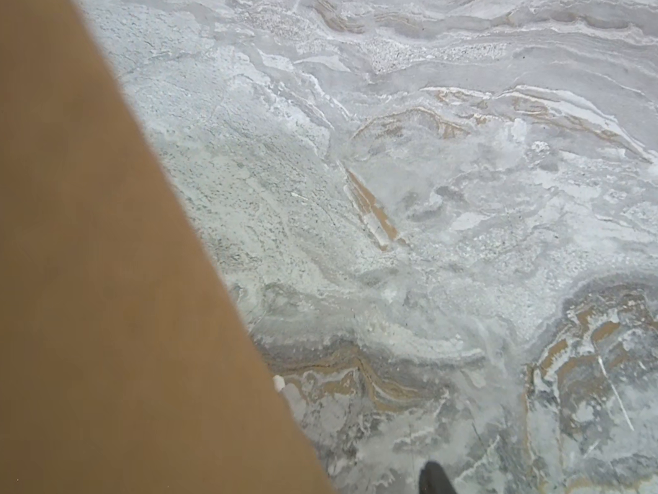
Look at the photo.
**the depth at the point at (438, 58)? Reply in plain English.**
From the viewpoint of this photo, the point at (438, 58) is 0.265 metres away.

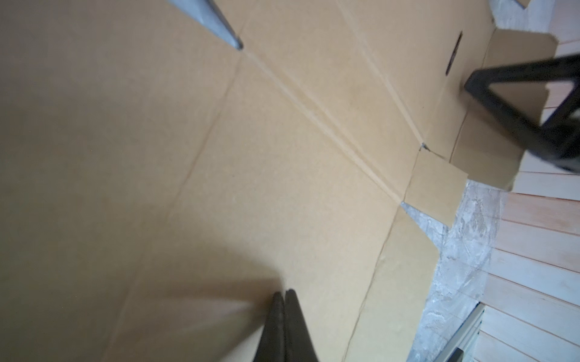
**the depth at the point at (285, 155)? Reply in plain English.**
From the viewpoint of this photo, the point at (285, 155) is 0.088 metres away.

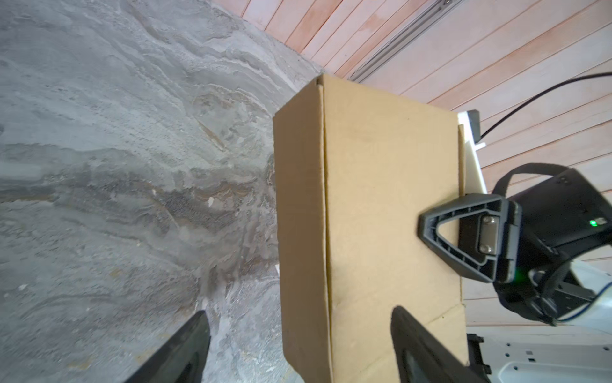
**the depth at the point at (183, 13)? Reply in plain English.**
From the viewpoint of this photo, the point at (183, 13) is 0.349 metres away.

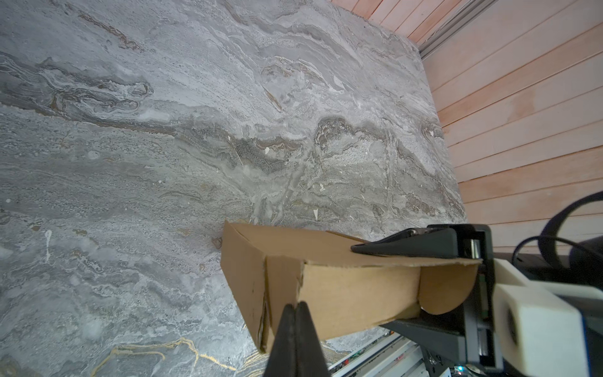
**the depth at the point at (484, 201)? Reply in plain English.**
From the viewpoint of this photo, the point at (484, 201) is 0.653 metres away.

